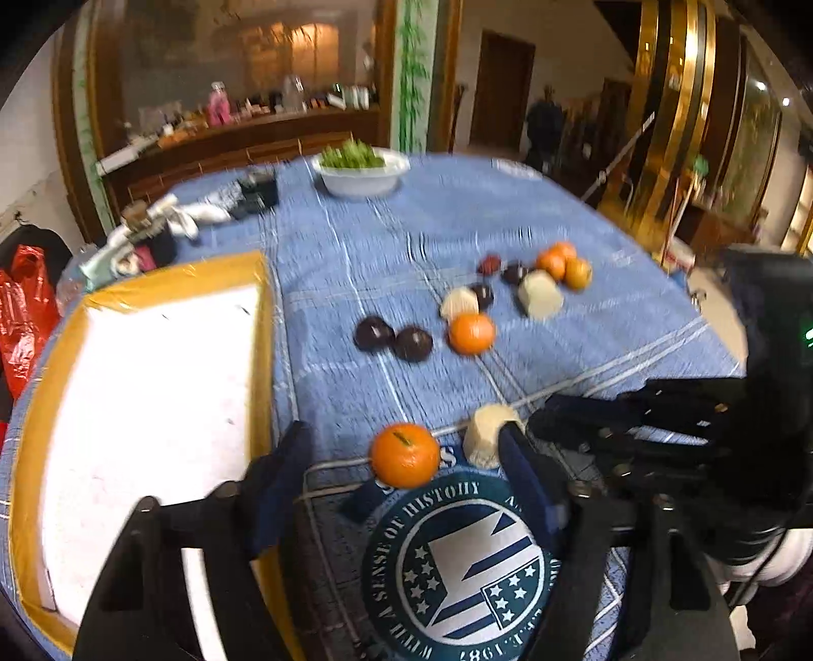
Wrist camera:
If you read the image row by row starting at the top edge, which of the orange at pixel (405, 455) or the dark round fruit at pixel (374, 336) comes up first?

The dark round fruit

With a depth crop keeping only points closer than some threshold, which of the dark round fruit at pixel (374, 336) or the orange at pixel (405, 455) could be kept while the other is removed?

The orange

Would the orange at pixel (405, 455) need a longer hook than the dark round fruit at pixel (374, 336) to pull it in to the camera?

No

